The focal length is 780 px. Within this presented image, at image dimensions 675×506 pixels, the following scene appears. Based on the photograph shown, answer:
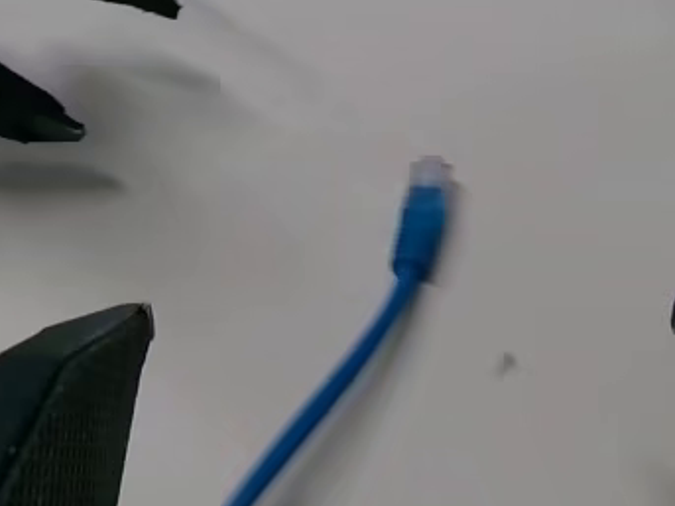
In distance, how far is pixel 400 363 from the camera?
0.18 metres

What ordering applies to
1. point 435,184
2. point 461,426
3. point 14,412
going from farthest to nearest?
point 435,184 > point 461,426 > point 14,412

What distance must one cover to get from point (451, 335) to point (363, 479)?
1.62 inches

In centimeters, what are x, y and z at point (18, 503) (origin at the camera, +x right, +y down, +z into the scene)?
(-2.6, 2.0, 6.2)

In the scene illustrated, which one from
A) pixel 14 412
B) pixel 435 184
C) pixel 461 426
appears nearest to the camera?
pixel 14 412

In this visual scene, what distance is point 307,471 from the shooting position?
0.16 metres

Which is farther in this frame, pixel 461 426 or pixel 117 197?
pixel 117 197

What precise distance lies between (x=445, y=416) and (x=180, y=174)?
115 millimetres

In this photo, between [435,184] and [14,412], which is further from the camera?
[435,184]

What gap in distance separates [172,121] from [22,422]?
19.9 cm

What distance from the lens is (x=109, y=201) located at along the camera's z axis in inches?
9.15

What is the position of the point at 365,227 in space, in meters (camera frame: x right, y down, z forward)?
(0.007, -0.007, 0.209)

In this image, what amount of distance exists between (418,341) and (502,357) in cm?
2.0

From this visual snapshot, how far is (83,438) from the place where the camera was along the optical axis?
3.04 inches

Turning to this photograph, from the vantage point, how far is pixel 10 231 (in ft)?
0.76

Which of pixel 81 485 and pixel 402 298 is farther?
pixel 402 298

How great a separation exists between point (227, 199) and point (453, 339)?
0.267 ft

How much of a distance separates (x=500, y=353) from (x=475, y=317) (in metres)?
0.01

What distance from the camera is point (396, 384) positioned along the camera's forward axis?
6.86 inches

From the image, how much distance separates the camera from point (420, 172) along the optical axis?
0.22 metres

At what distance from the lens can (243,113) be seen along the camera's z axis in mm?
253

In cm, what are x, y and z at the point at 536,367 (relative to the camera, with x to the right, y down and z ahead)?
(4.4, 2.5, 17.2)

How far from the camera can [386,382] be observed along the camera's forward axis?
175mm
